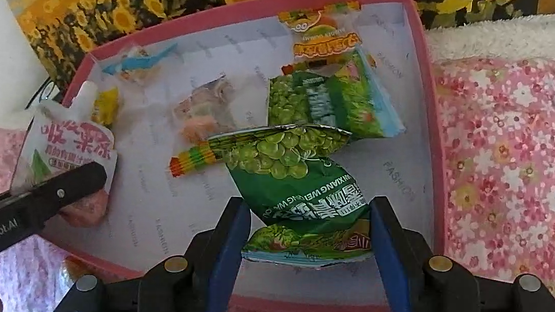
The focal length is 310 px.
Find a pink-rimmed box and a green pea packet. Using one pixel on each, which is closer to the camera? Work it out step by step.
Pink-rimmed box: at (156, 212), depth: about 16.8 cm
Green pea packet: at (311, 208), depth: about 11.2 cm
Depths: 11.2 < 16.8
Answer: green pea packet
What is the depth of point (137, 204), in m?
0.174
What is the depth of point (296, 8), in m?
0.195
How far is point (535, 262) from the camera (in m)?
0.106
